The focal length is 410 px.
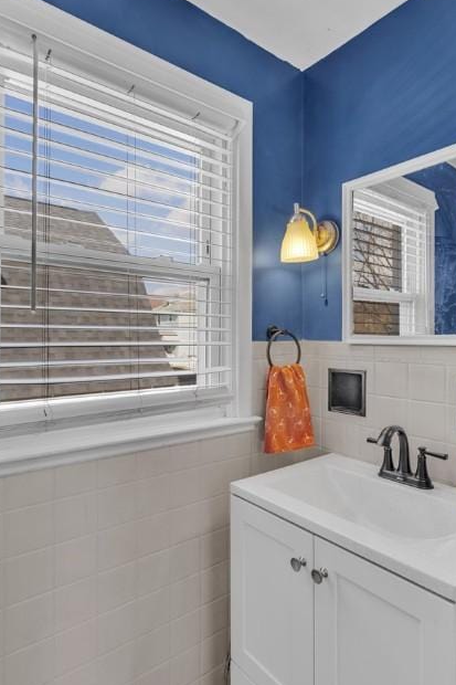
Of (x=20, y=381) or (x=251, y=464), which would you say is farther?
(x=251, y=464)

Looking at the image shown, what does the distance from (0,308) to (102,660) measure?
1.03 metres

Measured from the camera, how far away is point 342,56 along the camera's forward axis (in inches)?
63.3

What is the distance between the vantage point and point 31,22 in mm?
1054

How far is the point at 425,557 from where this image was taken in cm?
87

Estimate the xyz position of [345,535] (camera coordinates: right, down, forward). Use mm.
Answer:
(272, 448, 969)

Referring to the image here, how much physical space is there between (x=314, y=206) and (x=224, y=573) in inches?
57.5

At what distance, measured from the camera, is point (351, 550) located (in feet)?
3.12

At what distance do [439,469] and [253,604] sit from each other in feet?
2.35

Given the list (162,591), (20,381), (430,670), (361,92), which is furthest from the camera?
(361,92)

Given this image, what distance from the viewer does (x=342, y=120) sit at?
161cm

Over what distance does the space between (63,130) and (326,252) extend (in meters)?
1.03

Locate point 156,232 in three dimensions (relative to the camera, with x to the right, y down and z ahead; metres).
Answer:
(-0.24, -0.36, 1.35)

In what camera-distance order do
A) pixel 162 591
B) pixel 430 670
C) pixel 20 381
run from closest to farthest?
pixel 430 670 < pixel 20 381 < pixel 162 591

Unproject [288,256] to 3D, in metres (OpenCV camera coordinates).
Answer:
(0.22, -0.32, 1.53)

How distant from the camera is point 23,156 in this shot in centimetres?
108

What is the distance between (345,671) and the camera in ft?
3.17

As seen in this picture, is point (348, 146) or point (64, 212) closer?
point (64, 212)

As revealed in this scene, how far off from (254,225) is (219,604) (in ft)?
4.53

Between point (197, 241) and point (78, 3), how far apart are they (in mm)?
749

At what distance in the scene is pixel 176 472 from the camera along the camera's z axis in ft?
4.37

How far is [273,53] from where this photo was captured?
1638mm

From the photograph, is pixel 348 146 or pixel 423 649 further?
pixel 348 146
